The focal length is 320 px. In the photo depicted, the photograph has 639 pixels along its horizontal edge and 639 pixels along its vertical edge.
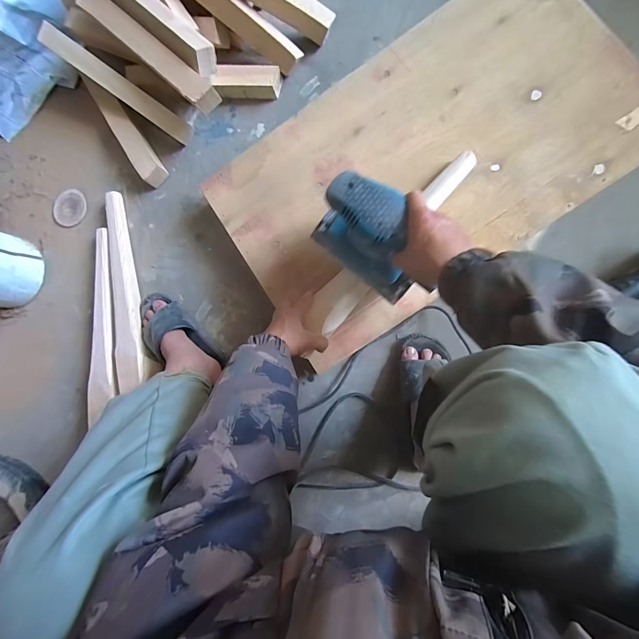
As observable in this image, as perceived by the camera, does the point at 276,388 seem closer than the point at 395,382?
Yes

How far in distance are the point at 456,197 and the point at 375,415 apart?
44.6cm

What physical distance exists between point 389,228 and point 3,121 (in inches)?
39.81

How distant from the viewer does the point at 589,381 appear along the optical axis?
162 mm

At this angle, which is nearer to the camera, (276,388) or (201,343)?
(276,388)

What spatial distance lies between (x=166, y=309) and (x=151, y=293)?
6.5 centimetres

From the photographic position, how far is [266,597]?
7.37 inches

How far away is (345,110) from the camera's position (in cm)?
60.2

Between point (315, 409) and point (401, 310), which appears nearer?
point (401, 310)

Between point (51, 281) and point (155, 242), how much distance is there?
285 mm

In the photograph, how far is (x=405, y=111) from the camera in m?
0.584

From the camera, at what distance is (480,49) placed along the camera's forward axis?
1.844 ft

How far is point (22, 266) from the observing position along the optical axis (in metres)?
0.726

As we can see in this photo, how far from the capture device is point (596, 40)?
52.4cm

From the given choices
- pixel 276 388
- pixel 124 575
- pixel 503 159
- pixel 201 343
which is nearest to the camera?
pixel 124 575

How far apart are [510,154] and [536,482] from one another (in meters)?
0.589

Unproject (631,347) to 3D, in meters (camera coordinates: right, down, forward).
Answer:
(0.222, 0.019, 0.217)

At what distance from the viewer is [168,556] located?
0.761ft

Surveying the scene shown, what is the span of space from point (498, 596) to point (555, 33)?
2.685ft

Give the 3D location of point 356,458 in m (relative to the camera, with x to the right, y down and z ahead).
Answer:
(0.076, 0.284, 0.647)

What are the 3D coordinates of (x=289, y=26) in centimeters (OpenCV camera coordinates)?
(-6.3, -61.8, 66.1)

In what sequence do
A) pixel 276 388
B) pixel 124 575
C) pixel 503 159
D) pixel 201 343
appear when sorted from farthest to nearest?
pixel 201 343
pixel 503 159
pixel 276 388
pixel 124 575

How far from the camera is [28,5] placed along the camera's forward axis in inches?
26.05
